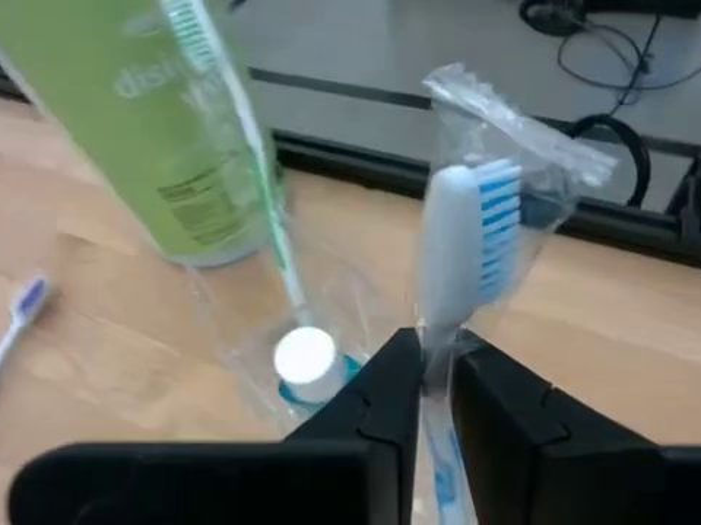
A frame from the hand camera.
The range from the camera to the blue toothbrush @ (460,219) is 8 cm.
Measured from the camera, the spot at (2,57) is 21 cm away.
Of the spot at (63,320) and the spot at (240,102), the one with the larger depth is the spot at (63,320).
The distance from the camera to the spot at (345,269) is 31 cm.
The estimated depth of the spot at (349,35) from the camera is 209 cm.
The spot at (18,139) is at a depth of 45 cm.
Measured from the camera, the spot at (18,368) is 31 cm away.
